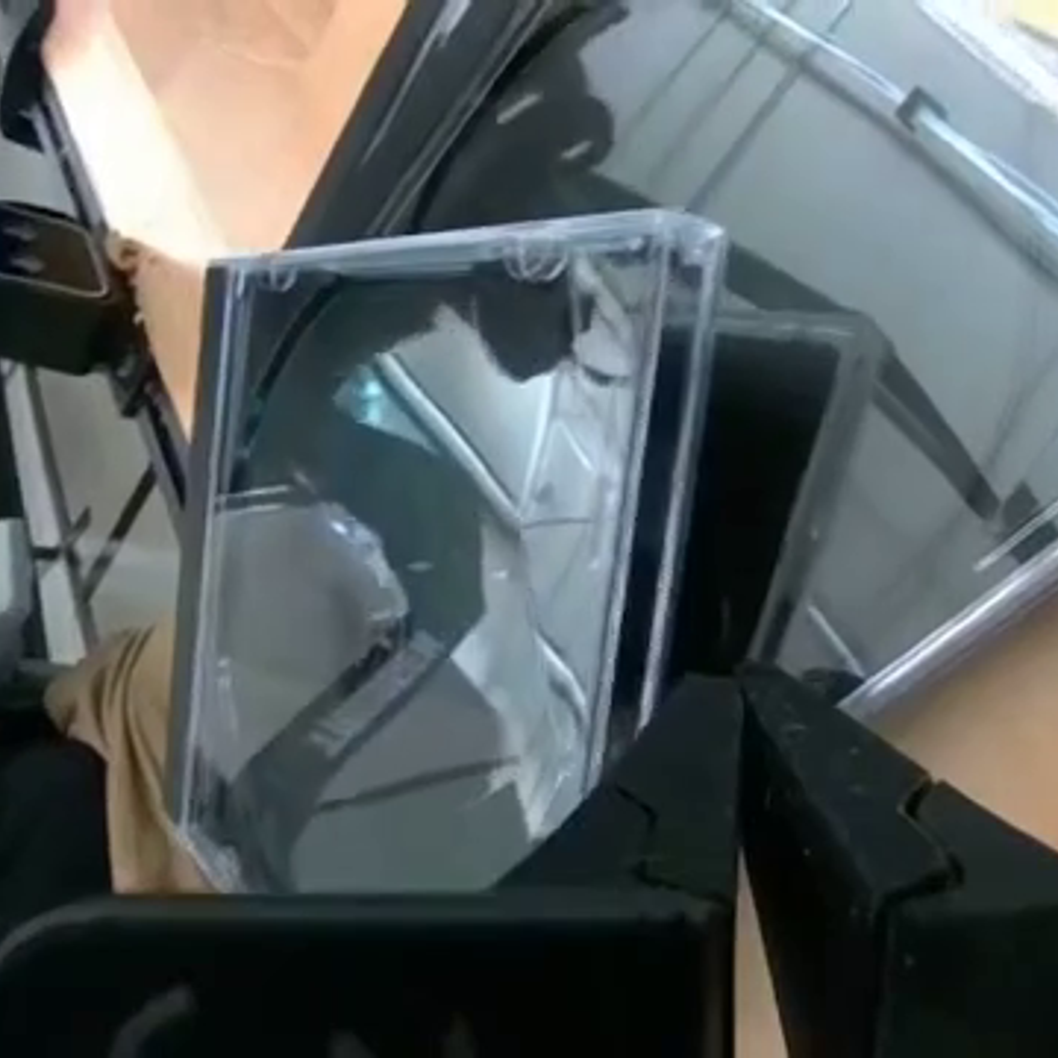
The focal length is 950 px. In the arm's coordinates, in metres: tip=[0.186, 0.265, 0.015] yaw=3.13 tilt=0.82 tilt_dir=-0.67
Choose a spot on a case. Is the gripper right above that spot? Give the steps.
Case: at (451, 392)
Going straight down, the gripper lands at: (852, 688)
Error right in the image ≈ -0.044 m
Error up in the image ≈ 0.042 m
Image right, in the arm's axes = (cos(yaw), sin(yaw)) = (cos(3.13), sin(3.13)) = (-1.000, 0.012)
Image up, in the arm's axes = (-sin(yaw), cos(yaw)) = (-0.012, -1.000)
Move = error right · image right + error up · image up = -0.044 · (-1.000, 0.012) + 0.042 · (-0.012, -1.000) = (0.043, -0.043) m
Goal = tip + move = (0.186, 0.265) + (0.043, -0.043) = (0.229, 0.222) m
Distance to move = √(0.043² + (-0.043)²) = 0.061 m
Lined up (within 0.02 m)? 0.061 ≥ 0.02, so no
